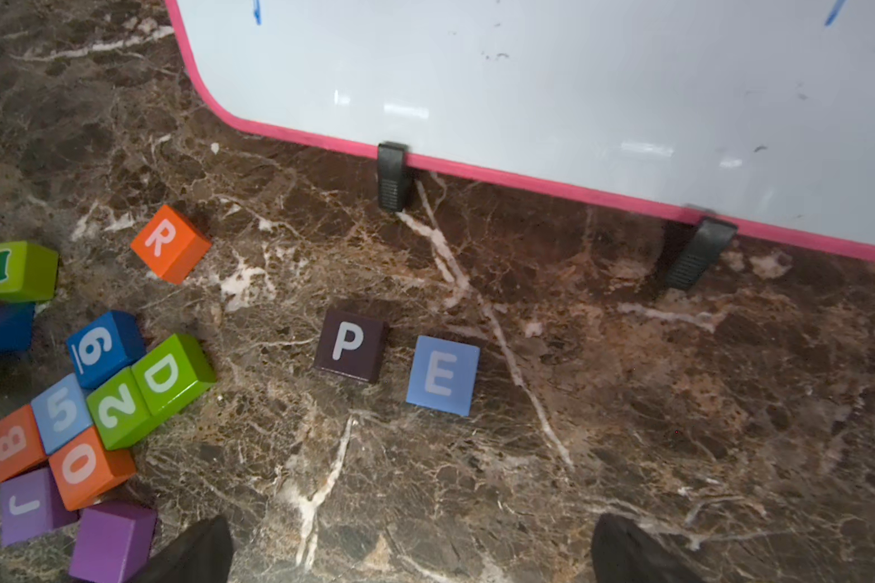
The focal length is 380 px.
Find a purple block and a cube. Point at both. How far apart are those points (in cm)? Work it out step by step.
Purple block: at (111, 552), depth ≈ 18.3 cm
Cube: at (18, 276), depth ≈ 21.3 cm
Difference across the image ≈ 15.1 cm
Depth difference = 21.3 − 18.3 = 3.0 cm
Straight-line distance = √(difference across the image² + depth difference²) = √(15.1² + 3.0²) = 15.4 cm
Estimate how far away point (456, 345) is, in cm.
17.5
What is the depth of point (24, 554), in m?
0.21
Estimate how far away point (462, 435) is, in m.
0.18
